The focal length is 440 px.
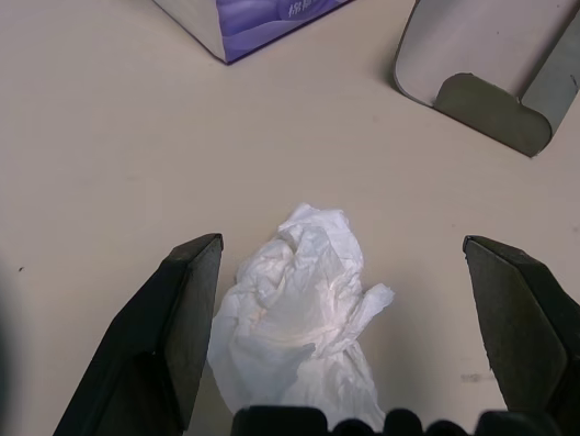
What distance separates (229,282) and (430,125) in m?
0.125

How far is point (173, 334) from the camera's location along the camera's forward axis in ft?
0.269

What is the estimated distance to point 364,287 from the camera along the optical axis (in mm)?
171

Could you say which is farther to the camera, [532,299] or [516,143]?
[516,143]

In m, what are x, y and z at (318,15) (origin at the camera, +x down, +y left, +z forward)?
(-0.121, -0.017, 0.252)

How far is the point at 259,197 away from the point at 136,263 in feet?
0.192

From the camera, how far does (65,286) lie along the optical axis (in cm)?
17.4

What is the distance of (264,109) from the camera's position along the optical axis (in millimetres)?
221

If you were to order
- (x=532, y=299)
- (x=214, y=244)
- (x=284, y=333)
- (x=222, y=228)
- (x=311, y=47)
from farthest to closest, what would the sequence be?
(x=311, y=47), (x=222, y=228), (x=284, y=333), (x=214, y=244), (x=532, y=299)

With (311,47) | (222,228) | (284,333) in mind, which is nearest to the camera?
(284,333)

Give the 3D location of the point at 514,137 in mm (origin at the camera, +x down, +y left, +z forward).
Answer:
(-39, -108, 202)

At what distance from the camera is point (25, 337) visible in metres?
0.164

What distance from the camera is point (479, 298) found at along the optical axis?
4.22 inches

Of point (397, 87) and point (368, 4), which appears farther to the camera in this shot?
point (368, 4)

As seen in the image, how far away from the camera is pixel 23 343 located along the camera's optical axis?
0.535 feet

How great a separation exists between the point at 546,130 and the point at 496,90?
2.9cm

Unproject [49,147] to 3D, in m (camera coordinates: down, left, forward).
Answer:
(-0.034, 0.117, 0.211)

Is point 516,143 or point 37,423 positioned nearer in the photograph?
point 37,423

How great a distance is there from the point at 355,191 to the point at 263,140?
5.3cm

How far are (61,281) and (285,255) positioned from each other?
9.3cm

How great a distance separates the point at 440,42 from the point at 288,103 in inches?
3.72

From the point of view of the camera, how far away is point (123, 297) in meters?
0.171

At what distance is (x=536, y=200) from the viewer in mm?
189
